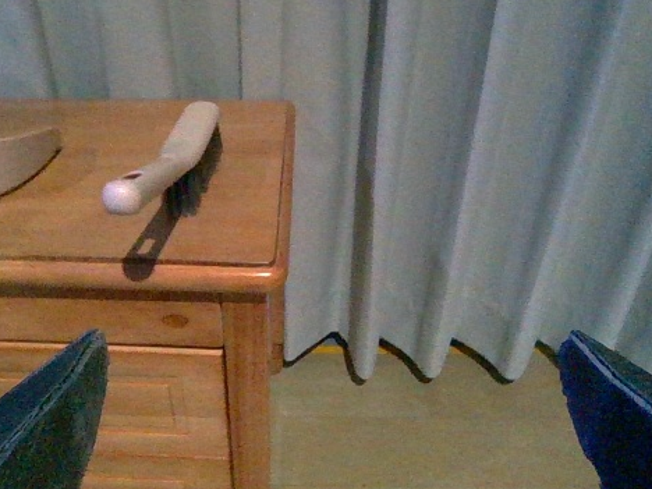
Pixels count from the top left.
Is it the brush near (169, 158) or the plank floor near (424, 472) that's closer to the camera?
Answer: the brush
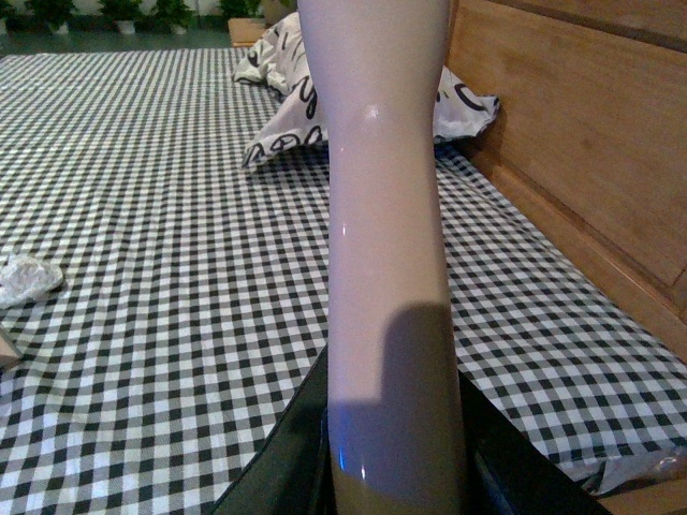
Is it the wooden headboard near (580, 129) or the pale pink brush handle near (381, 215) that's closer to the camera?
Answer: the pale pink brush handle
